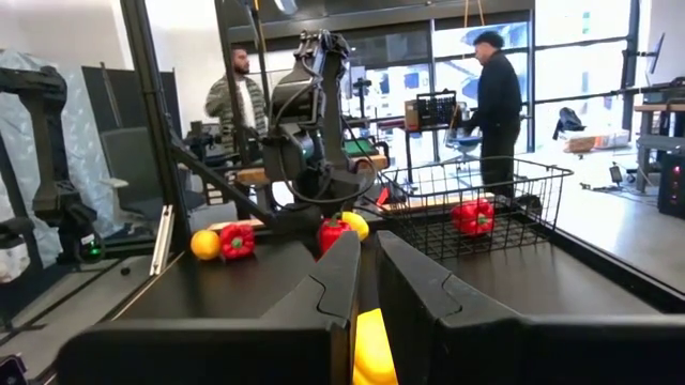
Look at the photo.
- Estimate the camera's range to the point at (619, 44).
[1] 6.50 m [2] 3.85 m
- [2] 3.85 m
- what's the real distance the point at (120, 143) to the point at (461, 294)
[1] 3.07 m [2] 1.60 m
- [1] 3.07 m
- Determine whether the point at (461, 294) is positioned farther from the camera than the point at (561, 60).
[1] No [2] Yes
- [1] No
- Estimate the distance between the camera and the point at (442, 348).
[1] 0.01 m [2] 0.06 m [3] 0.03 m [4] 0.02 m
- [2] 0.06 m
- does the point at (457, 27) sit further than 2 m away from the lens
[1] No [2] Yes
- [2] Yes
